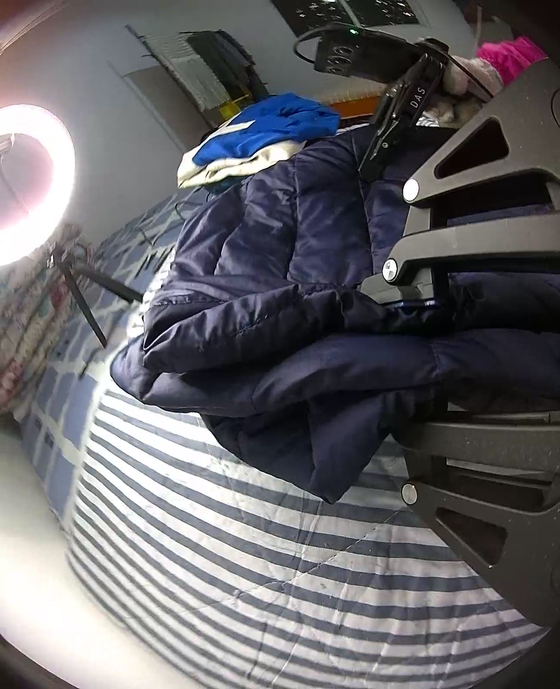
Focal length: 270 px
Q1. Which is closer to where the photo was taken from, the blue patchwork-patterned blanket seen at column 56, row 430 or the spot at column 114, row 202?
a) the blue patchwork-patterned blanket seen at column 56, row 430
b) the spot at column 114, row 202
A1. a)

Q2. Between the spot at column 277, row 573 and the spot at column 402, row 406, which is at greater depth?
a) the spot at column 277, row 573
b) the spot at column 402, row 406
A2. a)

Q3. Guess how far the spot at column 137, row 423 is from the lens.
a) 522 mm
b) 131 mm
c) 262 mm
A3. c)

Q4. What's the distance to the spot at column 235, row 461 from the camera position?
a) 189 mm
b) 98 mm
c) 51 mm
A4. a)

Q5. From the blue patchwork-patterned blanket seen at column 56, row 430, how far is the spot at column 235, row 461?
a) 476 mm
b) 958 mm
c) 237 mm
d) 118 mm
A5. a)

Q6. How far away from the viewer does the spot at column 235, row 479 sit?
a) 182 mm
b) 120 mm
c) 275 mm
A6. a)

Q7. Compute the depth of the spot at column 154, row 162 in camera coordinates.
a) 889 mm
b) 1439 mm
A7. b)

